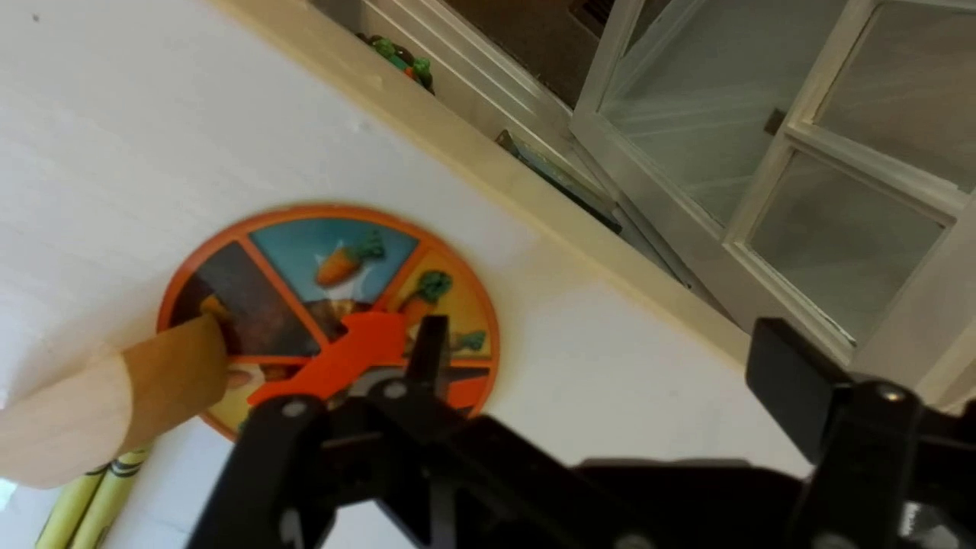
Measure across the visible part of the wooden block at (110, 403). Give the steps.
Actual size ~ 2.4 cm
Edge pixels: (89, 361), (132, 447)
Size in the image = sqrt((132 - 89)**2 + (447 - 361)**2) = 96 px
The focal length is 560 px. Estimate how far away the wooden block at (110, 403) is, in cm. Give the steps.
Depth = focal length * actual size / size in the image = 560 * 2.4 / 96 = 14.0 cm
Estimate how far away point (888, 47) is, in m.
0.495
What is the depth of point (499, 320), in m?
0.171
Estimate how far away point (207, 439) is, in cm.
17.9
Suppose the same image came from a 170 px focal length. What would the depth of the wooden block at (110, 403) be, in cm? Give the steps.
Depth = focal length * actual size / size in the image = 170 * 2.4 / 96 = 4.2 cm
